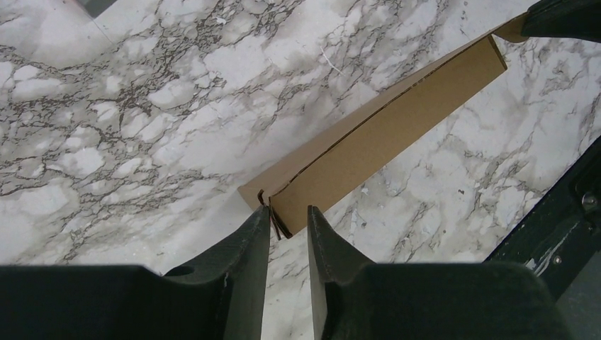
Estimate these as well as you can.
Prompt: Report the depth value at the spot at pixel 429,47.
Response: Close to 357 millimetres.

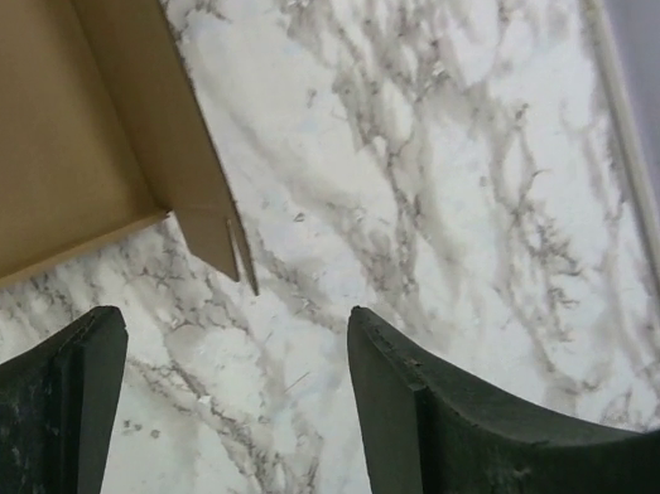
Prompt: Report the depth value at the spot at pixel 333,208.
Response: Close to 376 millimetres.

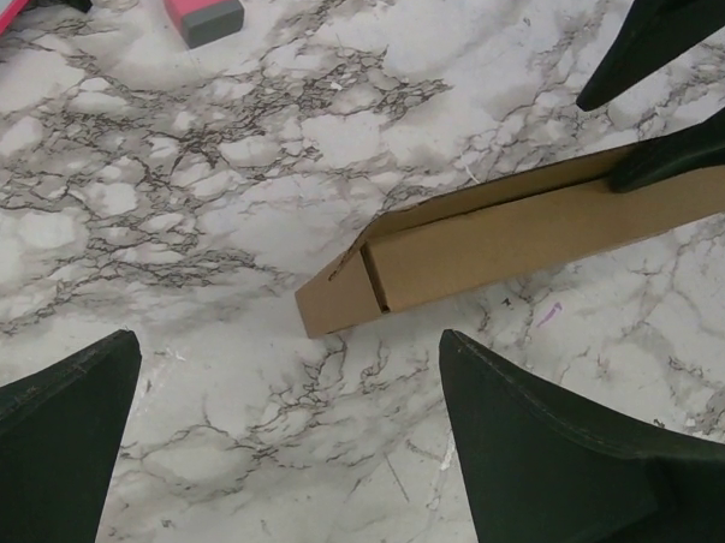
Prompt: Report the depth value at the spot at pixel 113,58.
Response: Close to 332 millimetres.

